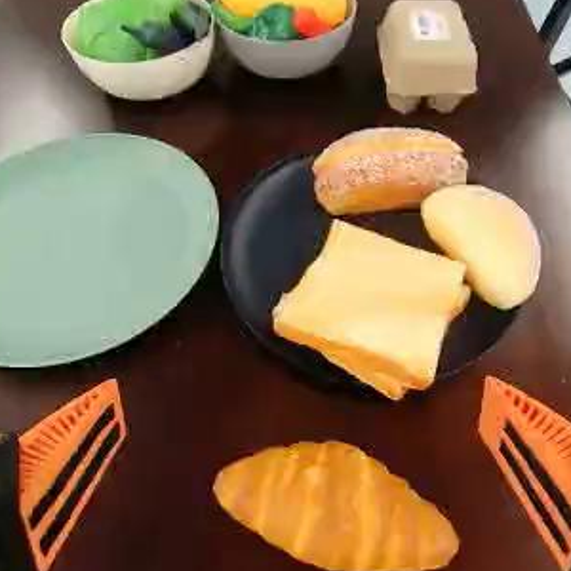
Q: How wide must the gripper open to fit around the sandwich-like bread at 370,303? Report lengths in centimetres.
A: 10.7 cm
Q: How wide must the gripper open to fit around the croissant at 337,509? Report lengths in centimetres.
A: 6.7 cm
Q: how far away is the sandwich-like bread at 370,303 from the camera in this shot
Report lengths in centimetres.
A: 31.7 cm
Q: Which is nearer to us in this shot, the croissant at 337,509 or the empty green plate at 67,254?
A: the croissant
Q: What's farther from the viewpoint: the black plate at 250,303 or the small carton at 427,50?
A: the small carton
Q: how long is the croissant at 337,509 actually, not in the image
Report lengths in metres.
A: 0.121 m
